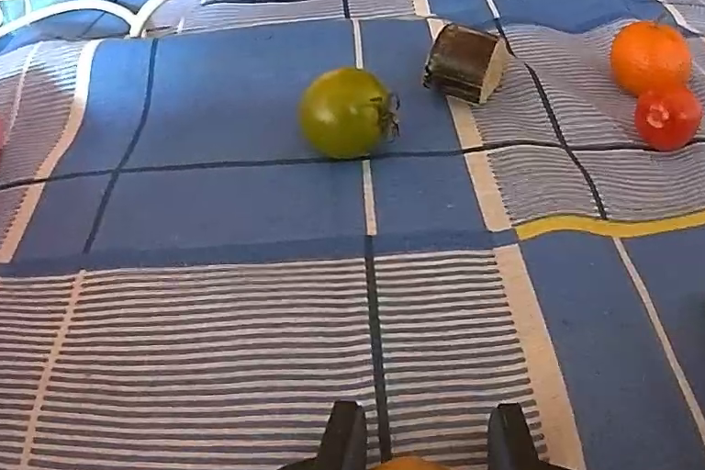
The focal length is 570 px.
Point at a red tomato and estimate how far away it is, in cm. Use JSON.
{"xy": [668, 117], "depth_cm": 19.9}
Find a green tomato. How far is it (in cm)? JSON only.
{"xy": [344, 112], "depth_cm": 18.3}
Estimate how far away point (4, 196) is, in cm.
18.0
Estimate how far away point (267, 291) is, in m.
0.154
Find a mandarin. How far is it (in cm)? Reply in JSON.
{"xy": [650, 57], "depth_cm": 22.0}
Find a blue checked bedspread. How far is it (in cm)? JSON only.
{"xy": [246, 220], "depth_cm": 17.4}
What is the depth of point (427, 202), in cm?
18.3
